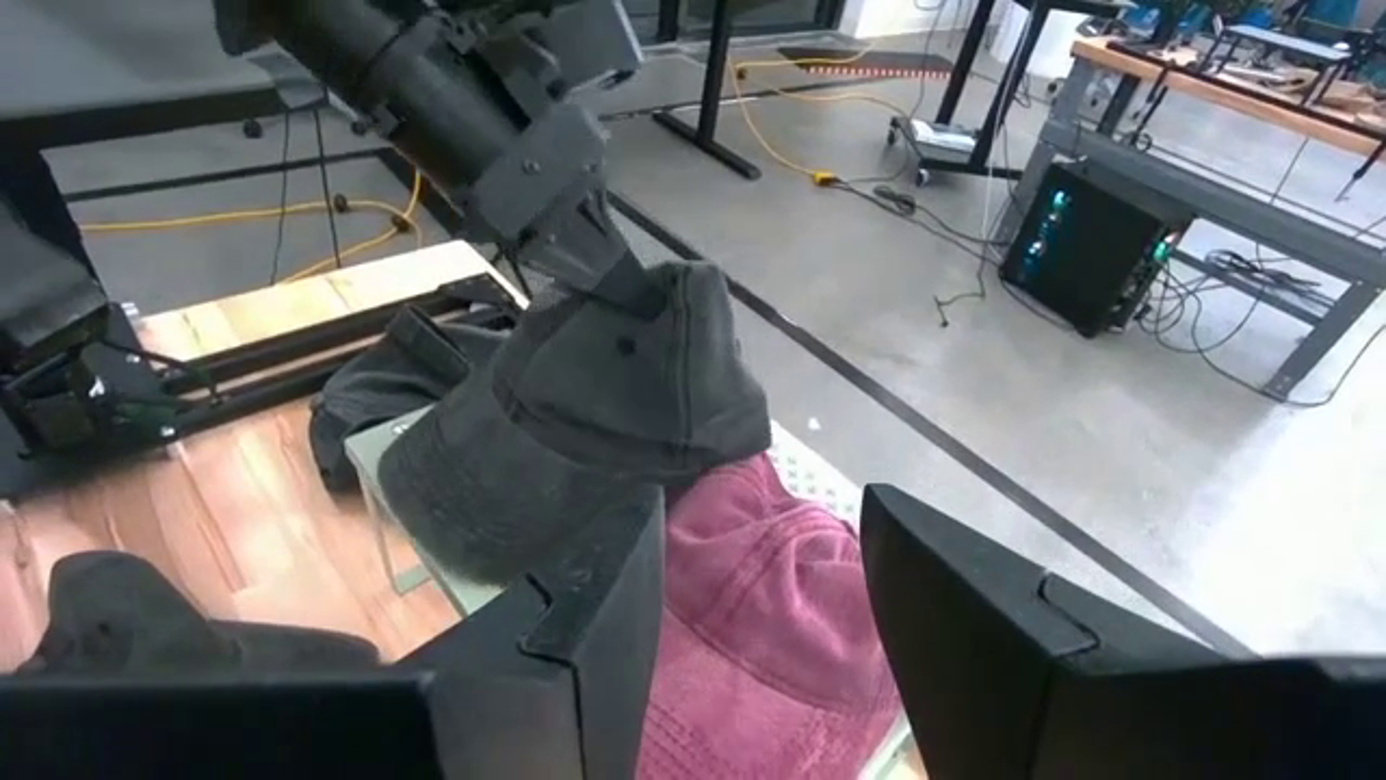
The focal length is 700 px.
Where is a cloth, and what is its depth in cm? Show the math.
Pixel: (401, 375)
Opposite edges: (314, 459), (455, 325)
Span in the image = sqrt((455 - 314)^2 + (459 - 325)^2) = 195 px
Actual span ≈ 17.2 cm
Distance = focal length * actual span / span in the image = 700 * 17.2 / 195 = 61.7 cm
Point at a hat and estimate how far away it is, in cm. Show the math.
Pixel: (613, 401)
Opposite edges: (391, 508), (733, 330)
Span in the image = sqrt((733 - 391)^2 + (508 - 330)^2) = 386 px
Actual span ≈ 19.2 cm
Distance = focal length * actual span / span in the image = 700 * 19.2 / 386 = 34.8 cm
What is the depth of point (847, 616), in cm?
29.7
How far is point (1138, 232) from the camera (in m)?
2.385
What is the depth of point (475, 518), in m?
0.343
